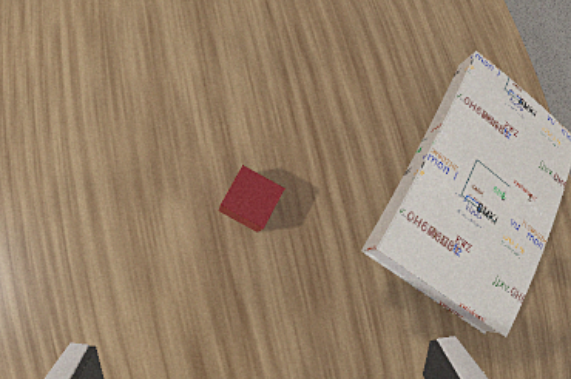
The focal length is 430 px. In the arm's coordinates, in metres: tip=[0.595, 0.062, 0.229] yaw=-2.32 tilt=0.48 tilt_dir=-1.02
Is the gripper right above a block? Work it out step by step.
Block: pixel (250, 199)
Where the gripper would land: (228, 314)
Gap right in the picture ~ 0.012 m
Gap up in the picture ~ 0.072 m
Picture right, in the arm's axes = (cos(yaw), sin(yaw)) = (cos(-2.32), sin(-2.32)) = (-0.681, -0.732)
Picture up, in the arm's axes = (-sin(yaw), cos(yaw)) = (0.732, -0.681)
Move = gap right * picture right + gap up * picture up = 0.012 * (-0.681, -0.732) + 0.072 * (0.732, -0.681) = (0.045, -0.058) m
New position = tip + move = (0.595, 0.062) + (0.045, -0.058) = (0.640, 0.004) m
Length of the move = sqrt(0.045**2 + (-0.058)**2) = 0.073 m
Lined up (within 0.02 m)? 0.073 >= 0.02, so no
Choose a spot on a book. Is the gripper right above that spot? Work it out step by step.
Book: pixel (477, 199)
Where the gripper would land: (228, 314)
Gap right in the picture ~ 0.176 m
Gap up in the picture ~ 0.072 m
Picture right, in the arm's axes = (cos(yaw), sin(yaw)) = (cos(-2.32), sin(-2.32)) = (-0.681, -0.732)
Picture up, in the arm's axes = (-sin(yaw), cos(yaw)) = (0.732, -0.681)
Move = gap right * picture right + gap up * picture up = 0.176 * (-0.681, -0.732) + 0.072 * (0.732, -0.681) = (-0.067, -0.178) m
New position = tip + move = (0.595, 0.062) + (-0.067, -0.178) = (0.528, -0.116) m
Length of the move = sqrt((-0.067)**2 + (-0.178)**2) = 0.190 m
Lined up (within 0.02 m)? 0.190 >= 0.02, so no
